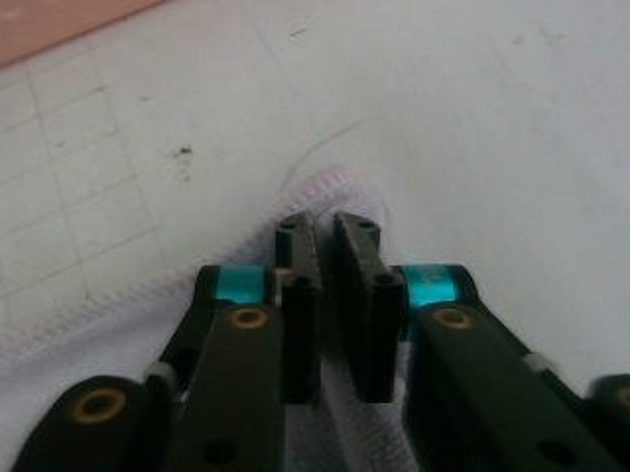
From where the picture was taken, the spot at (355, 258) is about 0.084 m away.
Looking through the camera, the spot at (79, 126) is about 0.136 m away.
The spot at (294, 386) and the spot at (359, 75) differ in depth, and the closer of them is the spot at (294, 386).
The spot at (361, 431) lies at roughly 0.086 m from the camera.
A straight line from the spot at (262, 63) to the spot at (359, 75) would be 0.032 m long.
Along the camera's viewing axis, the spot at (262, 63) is 0.142 m out.
